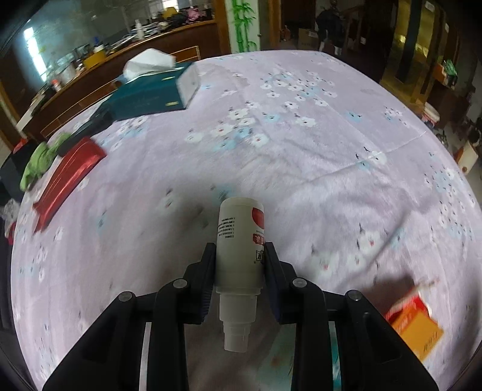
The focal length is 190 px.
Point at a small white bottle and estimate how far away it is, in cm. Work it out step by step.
Pixel: (240, 250)
Edges: (215, 273), (263, 275)
Apparent size = √((263 − 215)² + (275 − 273)²) = 48 px
Actual size ≈ 2.7 cm
Depth = focal length × actual size ÷ apparent size = 190 × 2.7 ÷ 48 = 10.7 cm
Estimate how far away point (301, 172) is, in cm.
16.7
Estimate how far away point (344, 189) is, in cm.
15.4
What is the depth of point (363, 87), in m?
0.266
